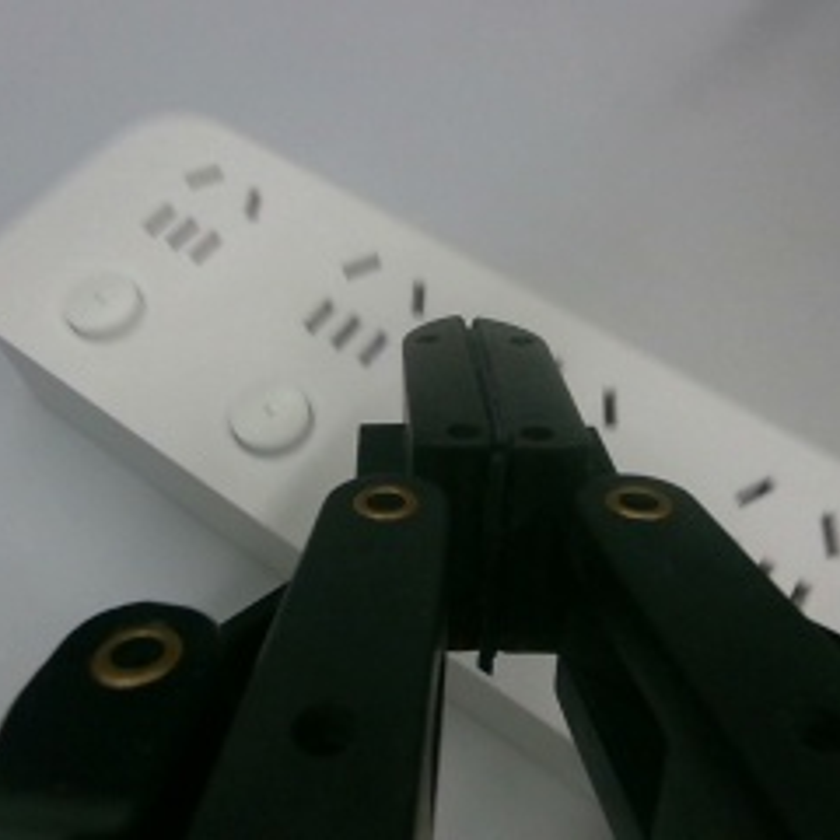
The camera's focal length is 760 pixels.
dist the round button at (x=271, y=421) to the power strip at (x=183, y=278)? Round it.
about 4 centimetres

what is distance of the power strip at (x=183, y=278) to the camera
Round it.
about 15 centimetres

